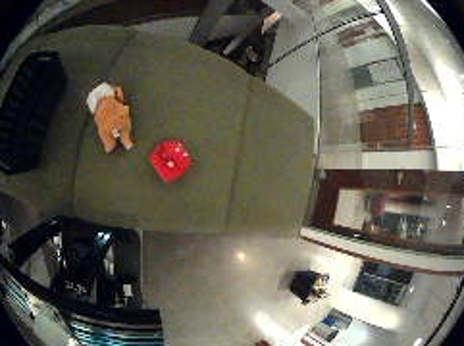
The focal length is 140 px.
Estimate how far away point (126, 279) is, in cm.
43.8
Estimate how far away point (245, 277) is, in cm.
118.2
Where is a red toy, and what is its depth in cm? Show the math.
Location: (172, 162)
Edge pixels: (157, 169), (186, 150)
Apparent size = sqrt((186 - 157)^2 + (169 - 150)^2) = 35 px
Real size ≈ 10.0 cm
Distance from the camera = focal length * real size / apparent size = 140 * 10.0 / 35 = 40.0 cm
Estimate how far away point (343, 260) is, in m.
2.49
